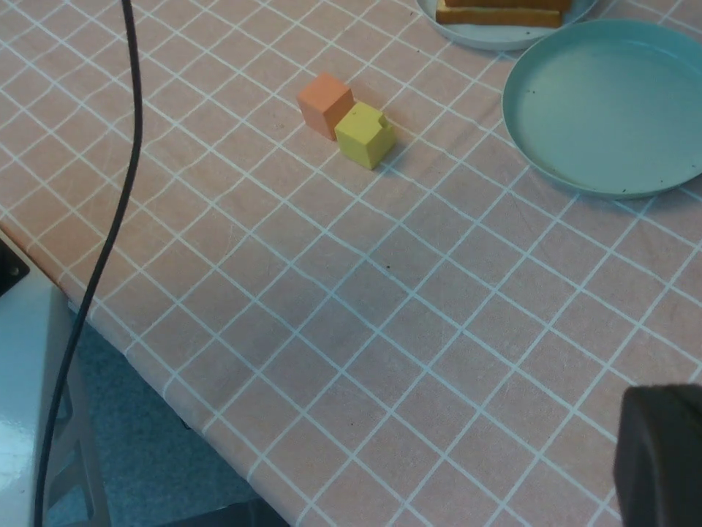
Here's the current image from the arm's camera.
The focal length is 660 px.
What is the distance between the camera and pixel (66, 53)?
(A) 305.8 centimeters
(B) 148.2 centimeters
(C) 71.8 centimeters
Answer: (C)
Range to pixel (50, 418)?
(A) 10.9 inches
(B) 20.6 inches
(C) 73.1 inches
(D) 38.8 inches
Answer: (B)
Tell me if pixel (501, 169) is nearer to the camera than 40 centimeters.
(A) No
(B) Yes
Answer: (A)
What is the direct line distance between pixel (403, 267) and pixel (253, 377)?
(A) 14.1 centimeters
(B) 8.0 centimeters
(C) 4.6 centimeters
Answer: (A)
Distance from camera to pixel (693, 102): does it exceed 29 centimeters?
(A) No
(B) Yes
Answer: (B)
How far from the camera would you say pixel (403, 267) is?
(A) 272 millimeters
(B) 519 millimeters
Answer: (B)
